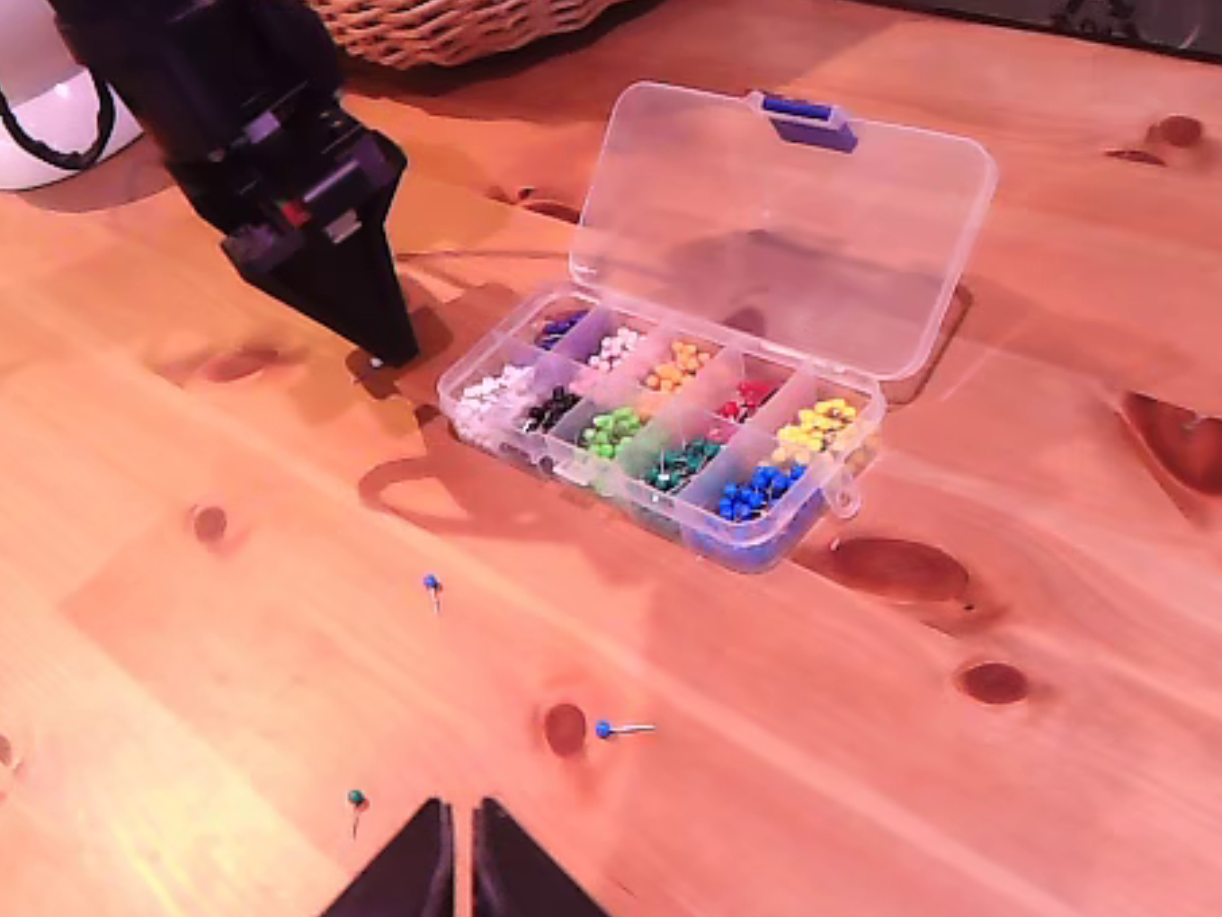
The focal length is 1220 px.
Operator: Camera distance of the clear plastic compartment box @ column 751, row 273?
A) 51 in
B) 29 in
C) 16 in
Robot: C) 16 in
